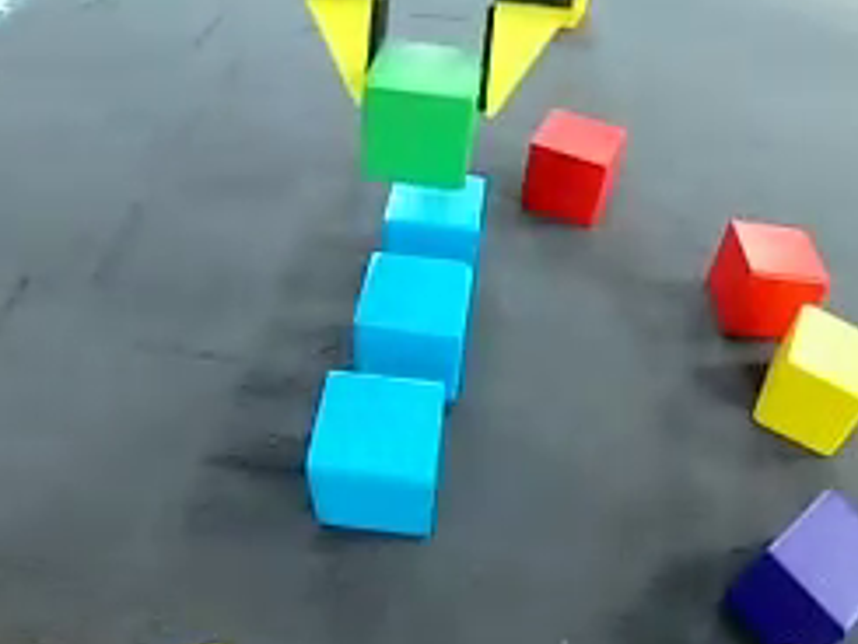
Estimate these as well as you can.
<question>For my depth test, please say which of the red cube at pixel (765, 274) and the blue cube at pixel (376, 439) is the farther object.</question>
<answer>red cube</answer>
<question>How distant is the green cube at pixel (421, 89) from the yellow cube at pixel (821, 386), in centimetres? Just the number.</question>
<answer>14.2</answer>
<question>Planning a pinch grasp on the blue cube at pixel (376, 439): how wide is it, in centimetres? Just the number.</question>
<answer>3.2</answer>
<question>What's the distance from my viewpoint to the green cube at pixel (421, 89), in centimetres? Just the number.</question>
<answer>17.8</answer>
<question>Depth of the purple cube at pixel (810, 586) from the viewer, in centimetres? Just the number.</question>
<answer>16.2</answer>
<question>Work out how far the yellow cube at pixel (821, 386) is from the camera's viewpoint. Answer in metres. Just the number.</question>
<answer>0.207</answer>
